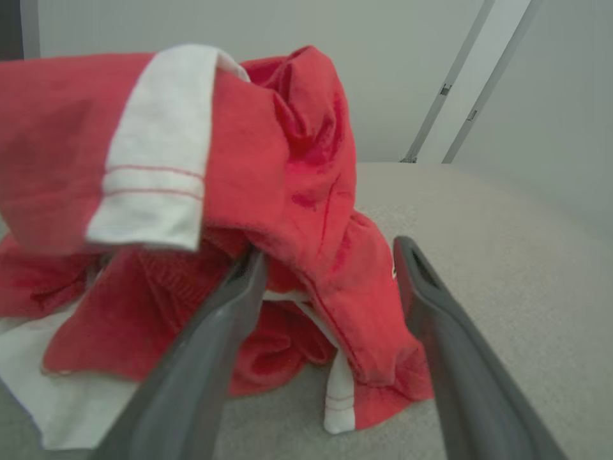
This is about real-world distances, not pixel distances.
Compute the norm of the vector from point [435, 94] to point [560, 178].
About 19.4in.

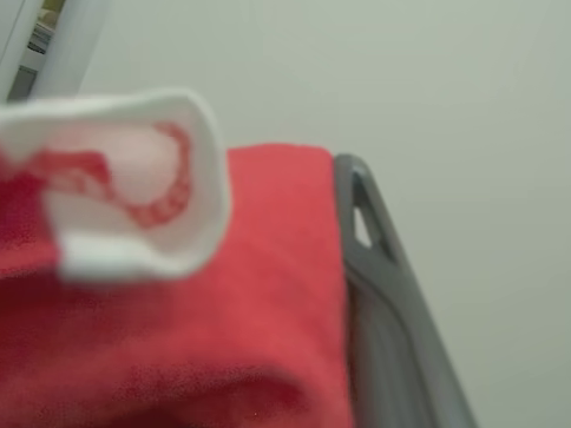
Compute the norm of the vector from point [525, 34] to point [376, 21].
About 10.9in.

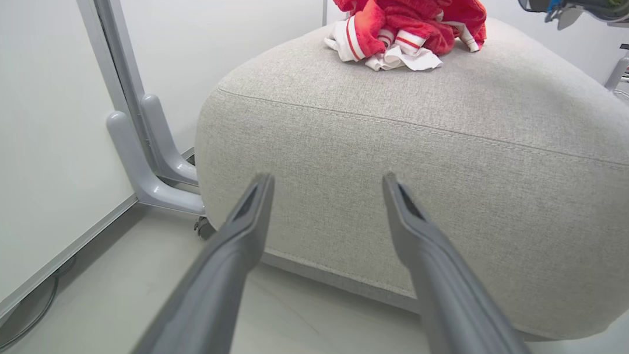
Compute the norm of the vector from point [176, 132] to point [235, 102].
About 15.3in.

